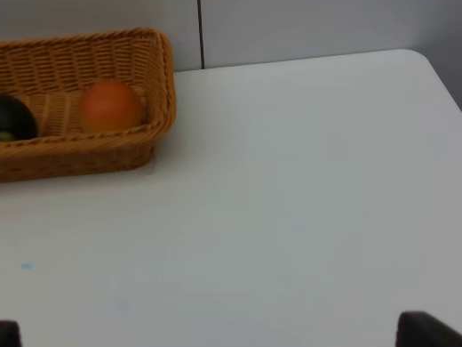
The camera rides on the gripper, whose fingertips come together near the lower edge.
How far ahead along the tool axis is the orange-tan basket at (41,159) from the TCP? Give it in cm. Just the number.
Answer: 39.4
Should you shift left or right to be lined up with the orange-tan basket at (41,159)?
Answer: left
